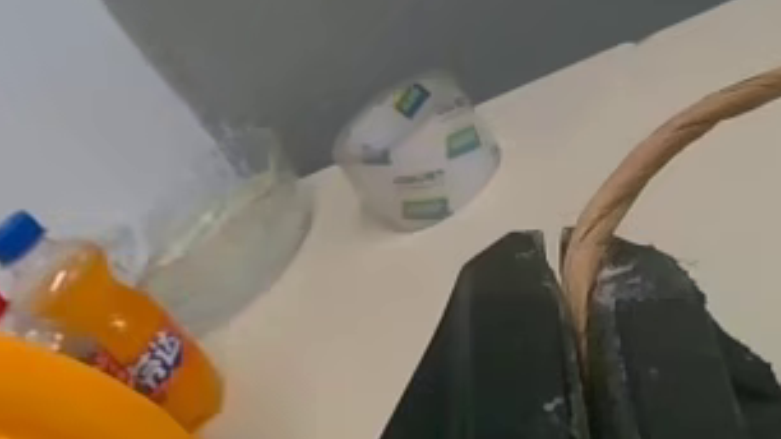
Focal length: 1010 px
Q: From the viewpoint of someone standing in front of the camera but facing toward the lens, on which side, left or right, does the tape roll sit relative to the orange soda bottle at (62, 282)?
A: Left
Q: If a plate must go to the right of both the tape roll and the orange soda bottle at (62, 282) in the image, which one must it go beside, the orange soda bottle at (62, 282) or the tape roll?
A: The tape roll
